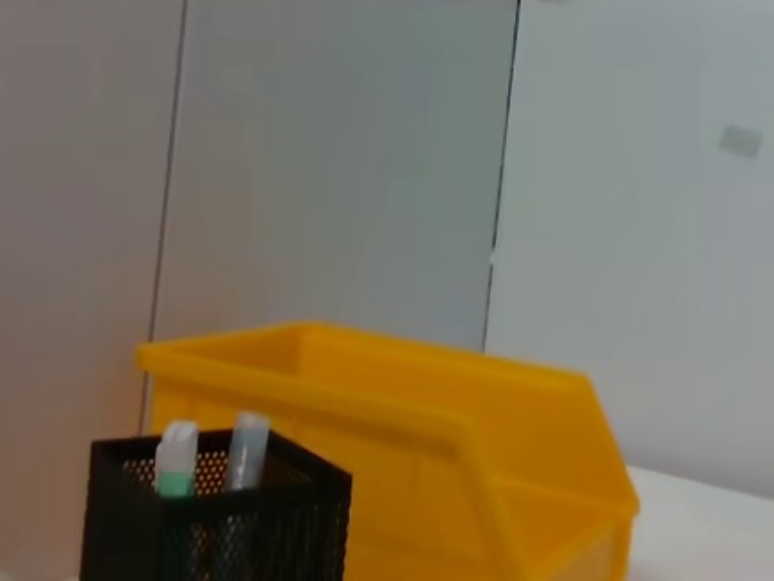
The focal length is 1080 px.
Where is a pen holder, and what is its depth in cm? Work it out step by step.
Location: (280, 528)
Endpoints: (86, 506), (348, 506)
Size in the image = 348 - 86 = 262 px
Actual size ≈ 9.4 cm
Distance = focal length * actual size / size in the image = 1080 * 9.4 / 262 = 38.7 cm
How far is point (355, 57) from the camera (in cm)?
72.3
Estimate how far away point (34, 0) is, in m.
0.494
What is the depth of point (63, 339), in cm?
52.4
